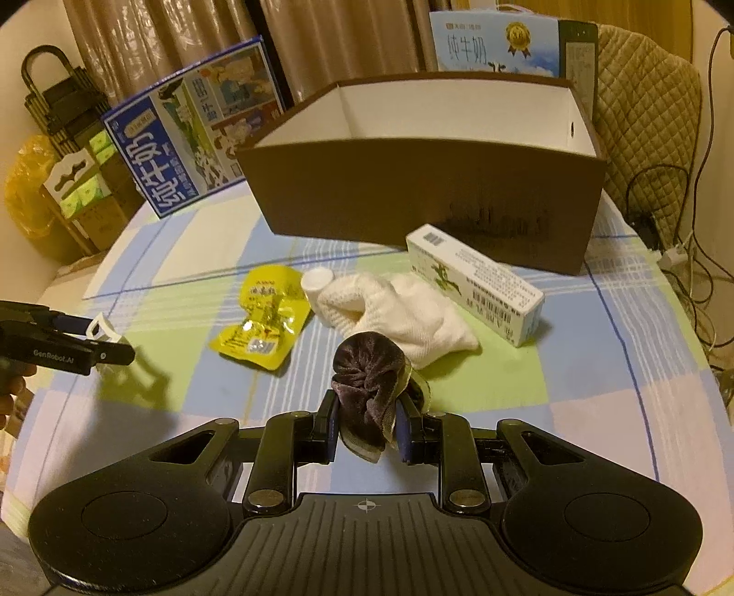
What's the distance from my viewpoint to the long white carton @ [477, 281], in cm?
24.0

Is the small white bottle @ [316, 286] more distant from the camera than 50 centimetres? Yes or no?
no

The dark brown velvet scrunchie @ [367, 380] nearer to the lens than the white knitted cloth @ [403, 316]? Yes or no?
yes

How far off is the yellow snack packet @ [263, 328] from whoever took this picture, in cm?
29.2

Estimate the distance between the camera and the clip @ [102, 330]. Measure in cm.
26.7

